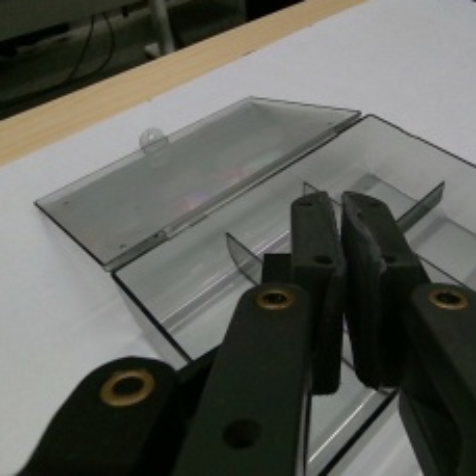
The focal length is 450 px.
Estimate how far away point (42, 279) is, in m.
0.252
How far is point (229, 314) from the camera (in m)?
0.234
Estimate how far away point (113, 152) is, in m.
0.333
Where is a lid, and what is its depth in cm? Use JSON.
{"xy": [134, 202], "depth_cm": 29.2}
